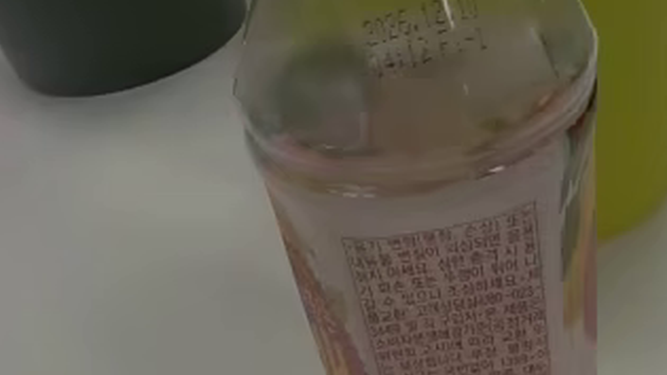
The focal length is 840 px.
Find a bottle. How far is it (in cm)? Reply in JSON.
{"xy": [420, 113], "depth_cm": 12.7}
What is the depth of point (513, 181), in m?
0.134
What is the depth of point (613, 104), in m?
0.273
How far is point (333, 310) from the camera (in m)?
0.158
